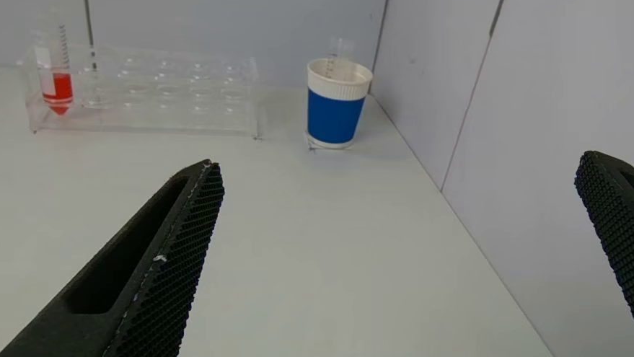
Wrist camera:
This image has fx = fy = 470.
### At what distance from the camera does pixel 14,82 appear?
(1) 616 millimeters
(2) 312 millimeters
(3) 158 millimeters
1

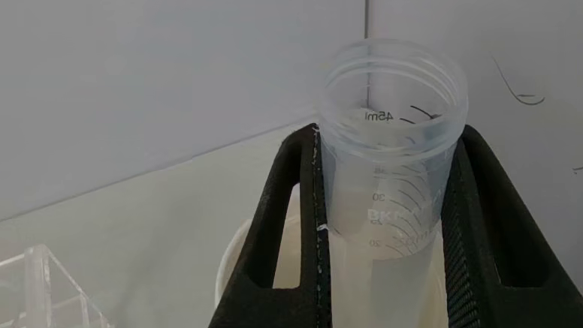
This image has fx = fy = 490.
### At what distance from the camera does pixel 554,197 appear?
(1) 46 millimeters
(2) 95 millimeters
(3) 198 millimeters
3

